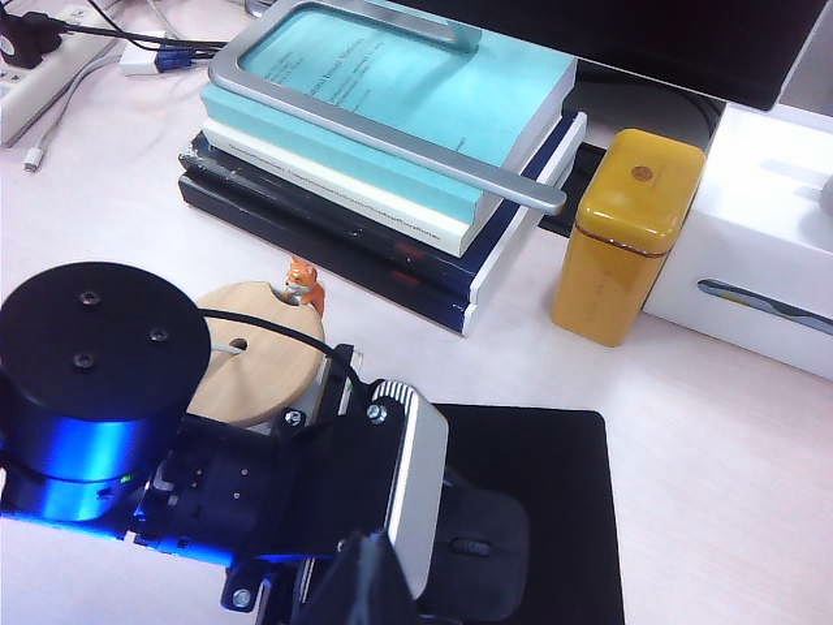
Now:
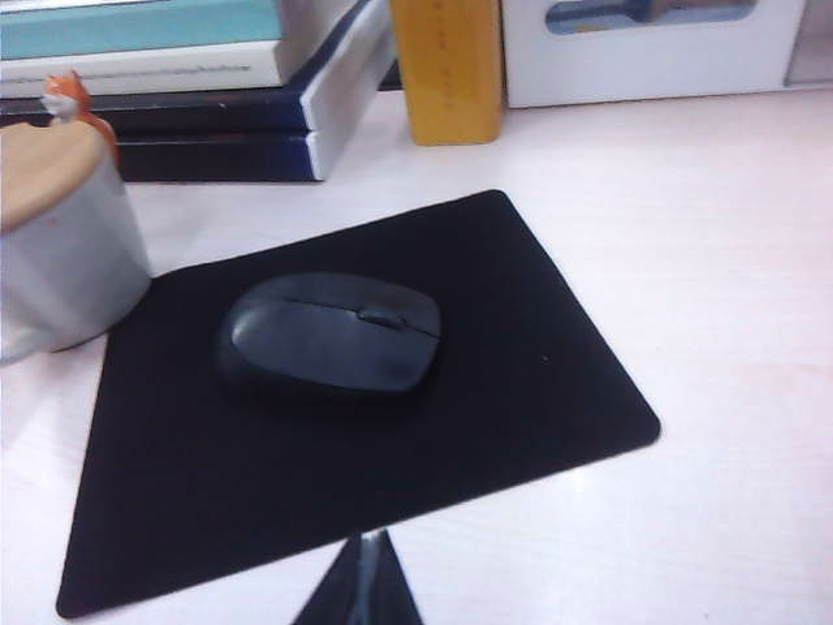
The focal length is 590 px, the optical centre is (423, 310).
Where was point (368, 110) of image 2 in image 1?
[526, 247]
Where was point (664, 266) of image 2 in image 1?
[692, 558]
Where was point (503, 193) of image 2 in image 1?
[602, 420]
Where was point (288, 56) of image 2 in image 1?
[471, 235]
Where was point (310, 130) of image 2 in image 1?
[470, 303]
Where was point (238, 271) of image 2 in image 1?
hidden
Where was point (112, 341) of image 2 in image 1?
hidden
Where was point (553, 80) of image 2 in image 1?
[687, 313]
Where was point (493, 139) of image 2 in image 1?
[616, 346]
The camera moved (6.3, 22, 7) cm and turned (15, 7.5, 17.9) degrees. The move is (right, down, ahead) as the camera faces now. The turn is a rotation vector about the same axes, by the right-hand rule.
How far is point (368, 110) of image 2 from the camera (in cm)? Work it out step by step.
In image 1: (526, 247)
Lens distortion: small
Without the rotation = (526, 247) rotated by (-15, -7.5, -17.9) degrees = (449, 383)
Parallax in y = 383 − 110 = 273 px
Pixels from centre = 383 − 310 = 73 px
Depth = (focal length × move down − pixels from centre × move ahead) ÷ parallax = (590 × 22 − 73 × 7) ÷ 273 = (12980 − 511) ÷ 273 = 12469 ÷ 273 = 45.7 cm
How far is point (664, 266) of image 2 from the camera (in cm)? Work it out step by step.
In image 1: (692, 558)
Lens distortion: small
Without the rotation = (692, 558) rotated by (-15, -7.5, -17.9) degrees = (724, 644)
Parallax in y = 644 − 266 = 378 px
Pixels from centre = 644 − 310 = 334 px
Depth = (focal length × move down − pixels from centre × move ahead) ÷ parallax = (590 × 22 − 334 × 7) ÷ 378 = (12980 − 2338) ÷ 378 = 10642 ÷ 378 = 28.2 cm
